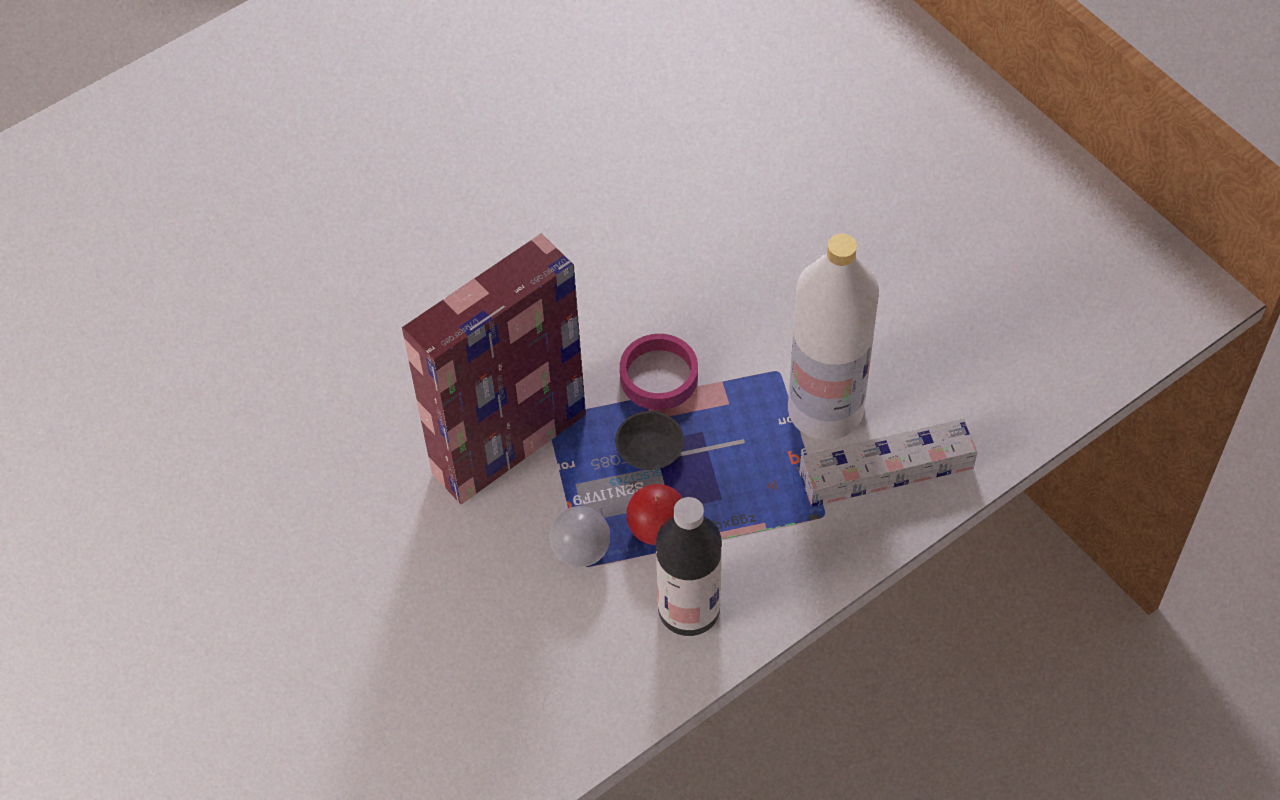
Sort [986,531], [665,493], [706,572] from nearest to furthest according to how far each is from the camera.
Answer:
[706,572]
[665,493]
[986,531]

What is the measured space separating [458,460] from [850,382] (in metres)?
0.440

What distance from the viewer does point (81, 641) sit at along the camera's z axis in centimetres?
225.0

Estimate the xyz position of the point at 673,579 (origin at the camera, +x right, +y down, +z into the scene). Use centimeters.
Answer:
(3.5, 18.6, 213.8)

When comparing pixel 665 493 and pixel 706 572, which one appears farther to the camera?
pixel 665 493

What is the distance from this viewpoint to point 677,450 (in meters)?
2.351

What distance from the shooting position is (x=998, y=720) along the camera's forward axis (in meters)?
3.033

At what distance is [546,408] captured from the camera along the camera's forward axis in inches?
91.26

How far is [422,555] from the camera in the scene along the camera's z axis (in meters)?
2.300

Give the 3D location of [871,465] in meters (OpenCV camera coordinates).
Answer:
(0.259, 0.073, 2.305)

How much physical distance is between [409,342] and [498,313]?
96 millimetres

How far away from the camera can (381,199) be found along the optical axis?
101.42 inches

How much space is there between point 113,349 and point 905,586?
4.242 ft

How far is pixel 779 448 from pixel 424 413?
41.7 centimetres

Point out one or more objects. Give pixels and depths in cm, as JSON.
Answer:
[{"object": "ball", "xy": [580, 536], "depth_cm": 223.6}]

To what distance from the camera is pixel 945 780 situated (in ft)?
9.789

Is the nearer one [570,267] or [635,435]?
[570,267]

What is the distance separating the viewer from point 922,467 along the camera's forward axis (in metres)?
2.310
